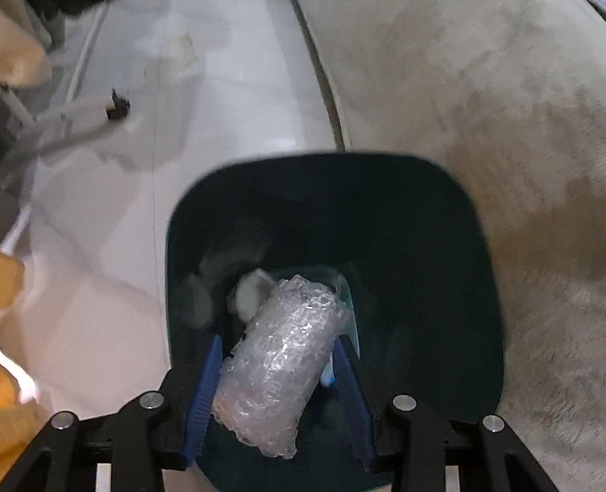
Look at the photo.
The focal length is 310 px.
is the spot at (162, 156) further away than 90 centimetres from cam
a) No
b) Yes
a) No
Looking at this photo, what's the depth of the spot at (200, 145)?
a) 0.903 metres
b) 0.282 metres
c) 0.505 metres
c) 0.505 metres
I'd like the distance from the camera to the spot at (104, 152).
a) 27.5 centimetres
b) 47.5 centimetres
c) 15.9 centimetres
b) 47.5 centimetres
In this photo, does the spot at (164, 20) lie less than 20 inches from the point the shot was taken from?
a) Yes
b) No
b) No
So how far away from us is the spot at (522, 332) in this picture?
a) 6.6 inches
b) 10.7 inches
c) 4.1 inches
a) 6.6 inches
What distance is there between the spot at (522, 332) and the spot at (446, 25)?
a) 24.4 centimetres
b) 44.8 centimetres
a) 24.4 centimetres
